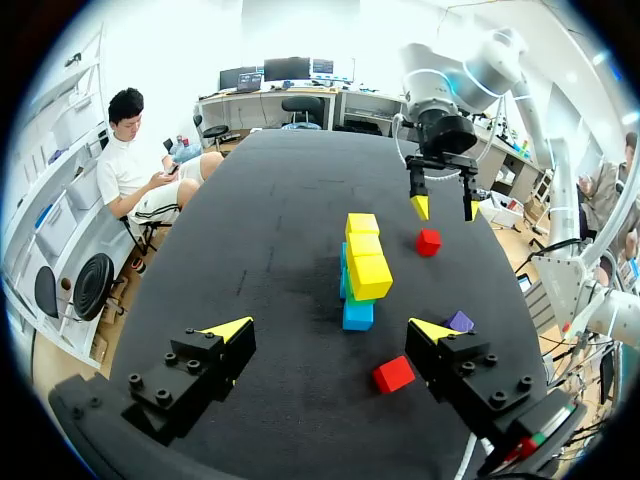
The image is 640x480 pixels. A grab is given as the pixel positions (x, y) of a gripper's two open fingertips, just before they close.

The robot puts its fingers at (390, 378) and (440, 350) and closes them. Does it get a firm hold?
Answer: No

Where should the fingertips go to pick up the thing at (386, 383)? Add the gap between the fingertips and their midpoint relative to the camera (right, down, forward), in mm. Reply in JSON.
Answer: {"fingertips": [[369, 351], [410, 399]], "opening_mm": 77, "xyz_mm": [65, 143, 189]}

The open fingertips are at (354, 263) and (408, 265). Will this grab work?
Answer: No

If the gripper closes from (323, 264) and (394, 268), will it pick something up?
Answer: Yes

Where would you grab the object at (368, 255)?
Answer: [[324, 255], [395, 270]]

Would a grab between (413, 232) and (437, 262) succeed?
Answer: Yes

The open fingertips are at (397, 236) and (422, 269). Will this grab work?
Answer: No

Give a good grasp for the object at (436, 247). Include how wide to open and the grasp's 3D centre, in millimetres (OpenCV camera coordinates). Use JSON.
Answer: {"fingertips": [[416, 236], [437, 256]], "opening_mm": 50, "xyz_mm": [161, 2, 324]}

